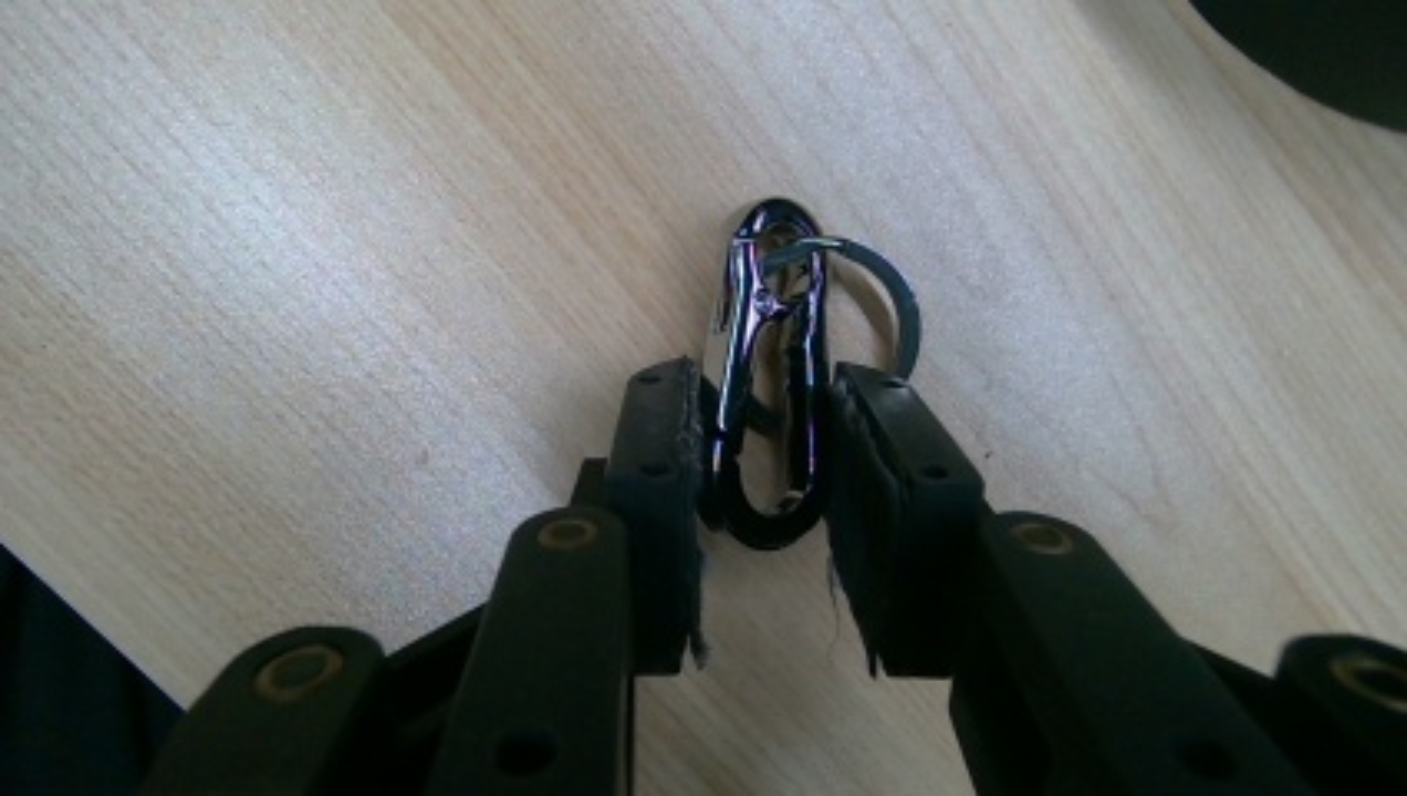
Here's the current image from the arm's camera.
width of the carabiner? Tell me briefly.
About 1.5 cm.
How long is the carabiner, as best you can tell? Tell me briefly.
close to 5.0 cm
